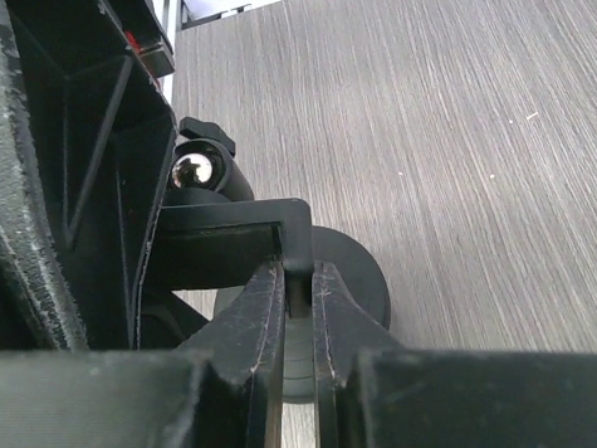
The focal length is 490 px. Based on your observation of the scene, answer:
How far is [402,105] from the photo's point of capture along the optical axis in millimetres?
444

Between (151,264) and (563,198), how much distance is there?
0.324 m

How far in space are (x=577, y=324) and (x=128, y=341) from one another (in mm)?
311

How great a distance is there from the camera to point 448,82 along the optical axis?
0.441 meters

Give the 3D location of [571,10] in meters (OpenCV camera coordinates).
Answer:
(0.251, -0.196, 0.438)

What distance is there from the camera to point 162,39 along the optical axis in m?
0.135

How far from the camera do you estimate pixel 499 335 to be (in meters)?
0.332

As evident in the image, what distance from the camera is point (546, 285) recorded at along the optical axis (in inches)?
13.31

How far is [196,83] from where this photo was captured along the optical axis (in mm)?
535

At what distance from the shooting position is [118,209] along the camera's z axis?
0.395ft

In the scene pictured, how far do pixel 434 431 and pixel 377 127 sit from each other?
16.76 inches

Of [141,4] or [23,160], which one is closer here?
[23,160]

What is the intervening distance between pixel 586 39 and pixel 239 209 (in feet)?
1.375

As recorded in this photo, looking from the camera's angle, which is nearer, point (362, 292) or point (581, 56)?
point (362, 292)

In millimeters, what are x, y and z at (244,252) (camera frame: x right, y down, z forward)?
(-16, 8, 146)

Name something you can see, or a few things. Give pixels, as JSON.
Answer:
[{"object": "shiny ball joint", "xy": [196, 171]}]

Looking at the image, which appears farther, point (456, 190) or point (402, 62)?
point (402, 62)

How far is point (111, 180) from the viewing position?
12.2 cm
